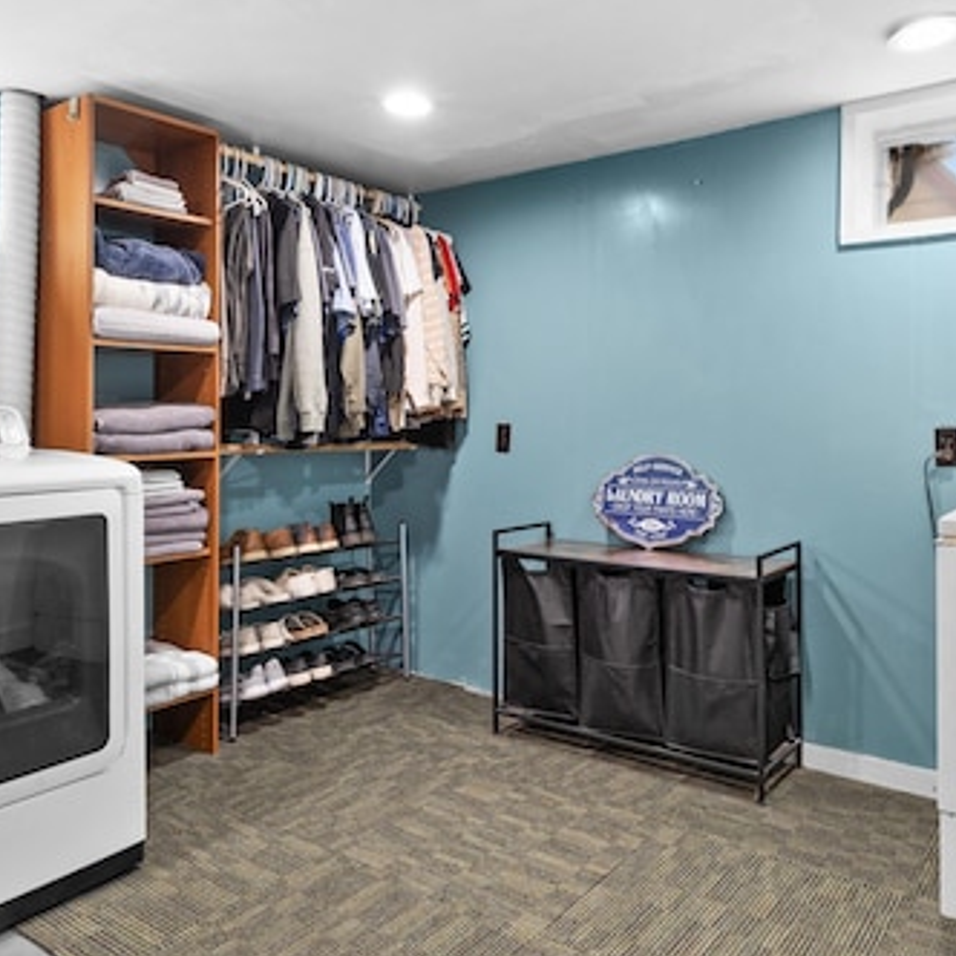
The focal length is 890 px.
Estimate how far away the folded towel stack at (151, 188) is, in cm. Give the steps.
Opposite edges: (105, 188), (187, 205)
Physical size ~ 28.4 cm
Size in pixels = sqrt((187 - 105)**2 + (205 - 188)**2) = 84 px
Distance from the camera = focal length * physical size / size in pixels = 890 * 28.4 / 84 = 300.9 cm
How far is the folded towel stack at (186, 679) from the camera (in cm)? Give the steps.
Opposite edges: (144, 674), (219, 674)
Physical size ~ 25.1 cm
Size in pixels = 219 - 144 = 75 px
Distance from the camera = focal length * physical size / size in pixels = 890 * 25.1 / 75 = 297.9 cm
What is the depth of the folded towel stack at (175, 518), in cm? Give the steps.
Opposite edges: (171, 469), (171, 557)
Physical size ~ 30.2 cm
Size in pixels = 557 - 469 = 88 px
Distance from the camera = focal length * physical size / size in pixels = 890 * 30.2 / 88 = 305.4 cm
